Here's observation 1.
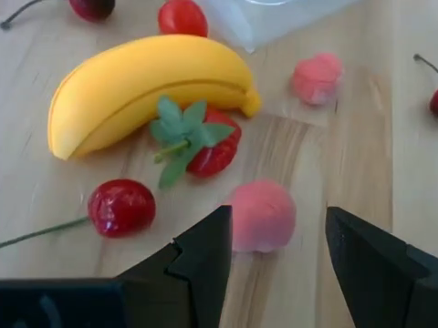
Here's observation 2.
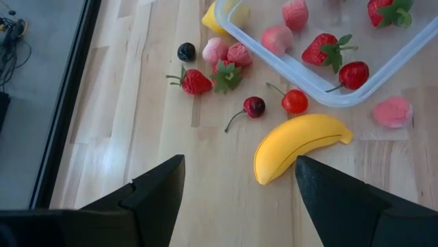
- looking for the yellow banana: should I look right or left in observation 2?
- Right
